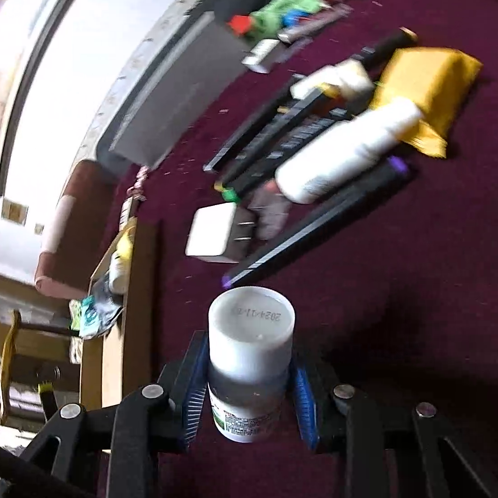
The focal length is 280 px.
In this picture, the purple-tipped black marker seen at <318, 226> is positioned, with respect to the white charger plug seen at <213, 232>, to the right.
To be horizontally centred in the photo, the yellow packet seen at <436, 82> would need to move left.
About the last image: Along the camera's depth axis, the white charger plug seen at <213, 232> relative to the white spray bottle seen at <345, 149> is farther.
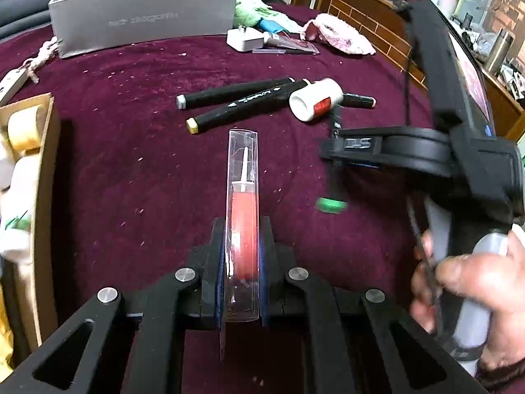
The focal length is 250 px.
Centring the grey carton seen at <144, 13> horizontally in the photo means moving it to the right.
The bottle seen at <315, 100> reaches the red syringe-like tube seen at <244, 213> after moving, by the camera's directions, 8 cm to the left, 9 cm down and 14 cm back.
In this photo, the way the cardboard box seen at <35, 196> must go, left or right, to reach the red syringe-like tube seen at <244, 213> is right.
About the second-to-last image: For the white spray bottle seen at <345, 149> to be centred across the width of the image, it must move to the left.
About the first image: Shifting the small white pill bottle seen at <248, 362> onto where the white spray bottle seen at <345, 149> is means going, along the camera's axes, 5 cm to the right, 10 cm up and 5 cm forward.
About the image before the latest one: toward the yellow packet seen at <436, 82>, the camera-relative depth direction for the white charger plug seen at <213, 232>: closer
